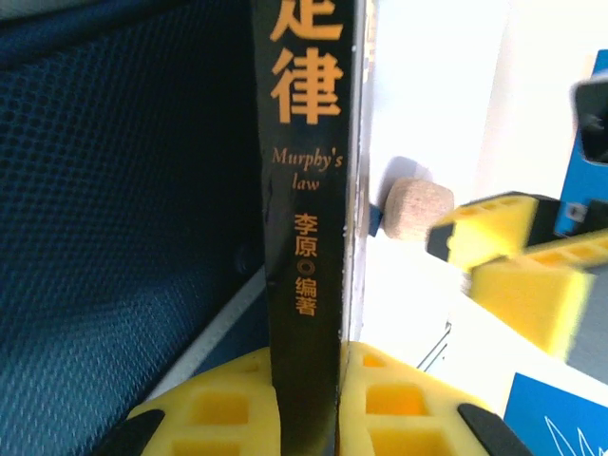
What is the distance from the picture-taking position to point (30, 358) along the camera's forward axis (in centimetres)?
8.1

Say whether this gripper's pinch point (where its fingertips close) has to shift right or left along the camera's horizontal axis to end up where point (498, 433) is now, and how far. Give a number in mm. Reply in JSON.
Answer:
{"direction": "right", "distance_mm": 27}

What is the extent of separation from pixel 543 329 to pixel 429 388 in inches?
3.51

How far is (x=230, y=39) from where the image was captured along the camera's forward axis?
10.4cm

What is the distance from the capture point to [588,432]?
592 millimetres

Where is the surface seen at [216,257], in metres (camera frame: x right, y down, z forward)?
(-0.029, 0.011, 0.123)

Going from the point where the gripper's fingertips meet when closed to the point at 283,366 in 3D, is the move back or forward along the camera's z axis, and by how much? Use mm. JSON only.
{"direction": "back", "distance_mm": 22}

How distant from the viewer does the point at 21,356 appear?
3.13 inches

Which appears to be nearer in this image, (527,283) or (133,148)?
(133,148)

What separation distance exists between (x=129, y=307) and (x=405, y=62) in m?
0.31

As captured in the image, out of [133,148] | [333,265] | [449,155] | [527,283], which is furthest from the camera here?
[449,155]

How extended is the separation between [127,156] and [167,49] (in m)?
0.03

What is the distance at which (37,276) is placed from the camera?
7.7 cm

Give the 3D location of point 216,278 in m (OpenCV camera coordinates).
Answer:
(-0.030, 0.018, 0.126)

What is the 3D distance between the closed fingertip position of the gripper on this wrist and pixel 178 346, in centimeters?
5.0

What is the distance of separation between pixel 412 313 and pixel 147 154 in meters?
0.48

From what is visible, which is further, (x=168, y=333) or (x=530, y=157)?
(x=530, y=157)

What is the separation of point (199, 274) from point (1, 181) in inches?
2.39

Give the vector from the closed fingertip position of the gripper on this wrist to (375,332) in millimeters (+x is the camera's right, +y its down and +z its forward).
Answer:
(77, 83, 319)

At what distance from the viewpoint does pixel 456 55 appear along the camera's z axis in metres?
0.43

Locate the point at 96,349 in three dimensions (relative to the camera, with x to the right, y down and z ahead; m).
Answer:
(-0.053, 0.031, 0.094)

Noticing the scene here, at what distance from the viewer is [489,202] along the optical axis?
0.22 m

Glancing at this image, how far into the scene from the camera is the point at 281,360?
7.1cm

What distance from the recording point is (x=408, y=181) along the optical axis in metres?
0.34

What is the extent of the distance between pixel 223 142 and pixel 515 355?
74.1cm

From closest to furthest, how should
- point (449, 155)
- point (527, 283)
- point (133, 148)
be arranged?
point (133, 148) → point (527, 283) → point (449, 155)
